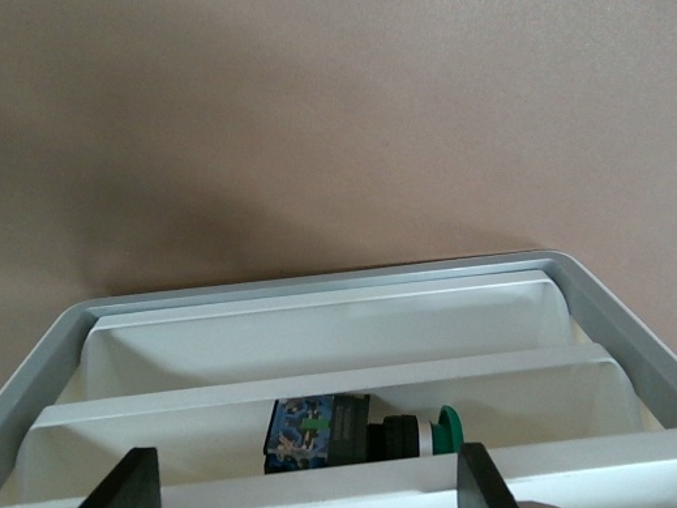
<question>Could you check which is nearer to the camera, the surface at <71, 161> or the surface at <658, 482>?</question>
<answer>surface at <658, 482></answer>
